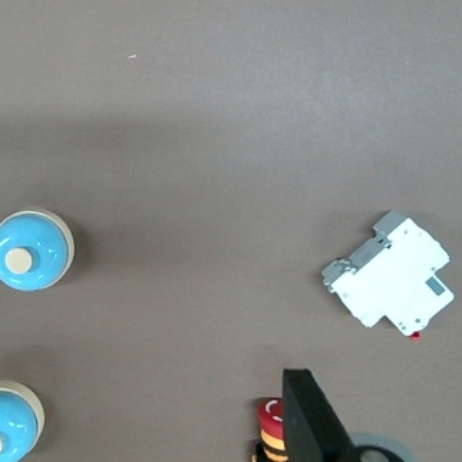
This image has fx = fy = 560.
Input: Would the gripper have to move left or right to meet the white breaker?
Output: right
Input: How far is the white breaker beyond where the jaws currently end, along the gripper axis in cm? Just the number.
Output: 22.4
